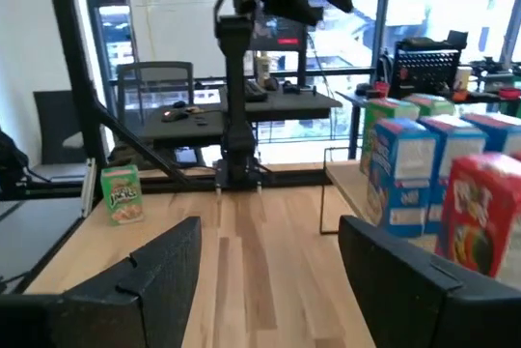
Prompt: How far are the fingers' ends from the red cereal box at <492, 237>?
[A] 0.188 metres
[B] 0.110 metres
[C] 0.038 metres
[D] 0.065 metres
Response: A

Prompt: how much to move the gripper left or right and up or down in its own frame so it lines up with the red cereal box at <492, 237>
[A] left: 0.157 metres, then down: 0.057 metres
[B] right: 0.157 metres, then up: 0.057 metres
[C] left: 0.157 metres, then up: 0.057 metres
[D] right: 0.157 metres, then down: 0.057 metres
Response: D

